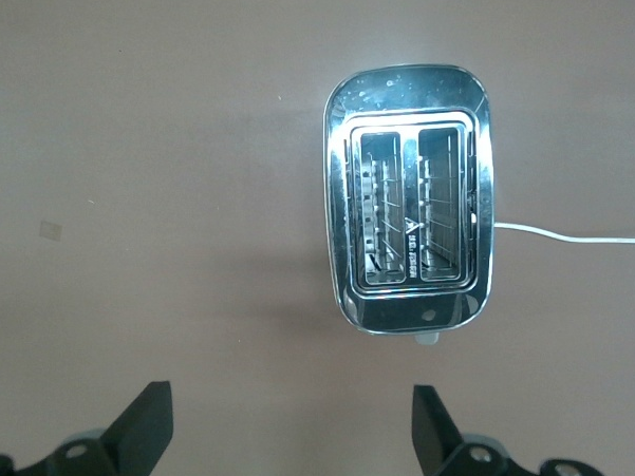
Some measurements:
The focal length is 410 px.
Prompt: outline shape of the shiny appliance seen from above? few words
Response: rounded rectangle

Prompt: I'm wondering how far the surface at (154, 386) is from the toaster located at (410, 201). Give it in cm. A rough figure will do.
Response: Around 29 cm.

Prompt: Tell me which of the surface at (254, 46) and the toaster located at (410, 201) is more distant from the lens.
Response: That's the surface at (254, 46).

Prompt: In terms of distance from the camera, does the surface at (501, 456) exceed the surface at (451, 132)? (yes/no)
Response: no

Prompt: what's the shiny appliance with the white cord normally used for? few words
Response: toasting bread

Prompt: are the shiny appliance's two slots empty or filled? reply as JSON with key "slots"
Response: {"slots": "empty"}

